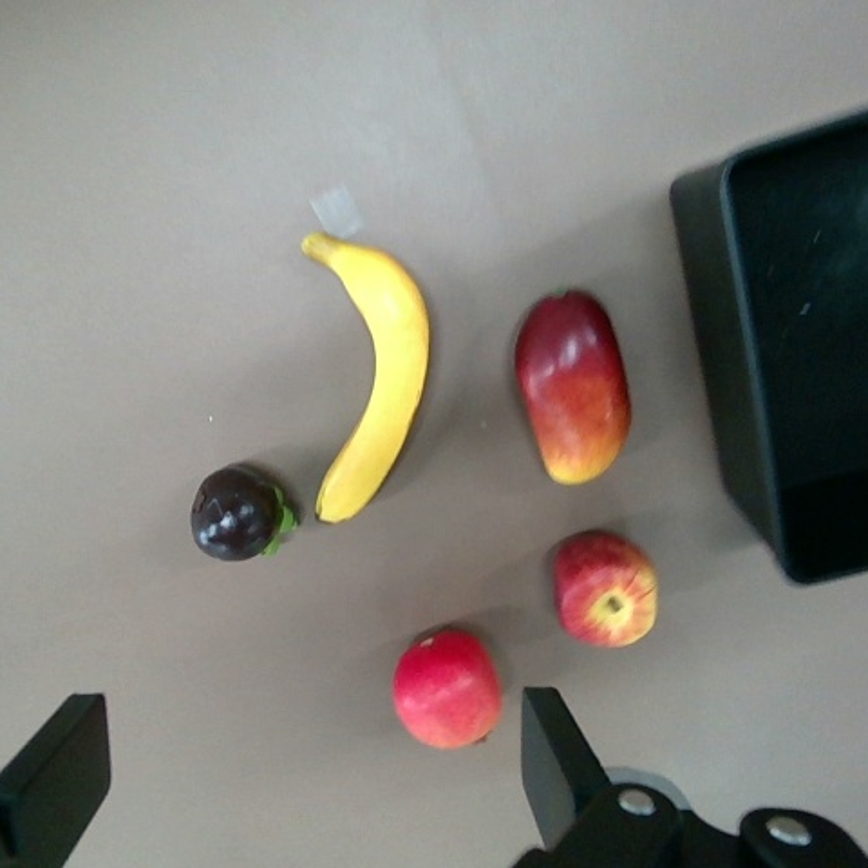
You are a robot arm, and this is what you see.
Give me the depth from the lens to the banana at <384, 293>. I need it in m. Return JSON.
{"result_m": 0.422}
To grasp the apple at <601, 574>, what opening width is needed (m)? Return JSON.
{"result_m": 0.063}
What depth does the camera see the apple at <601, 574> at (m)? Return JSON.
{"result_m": 0.443}
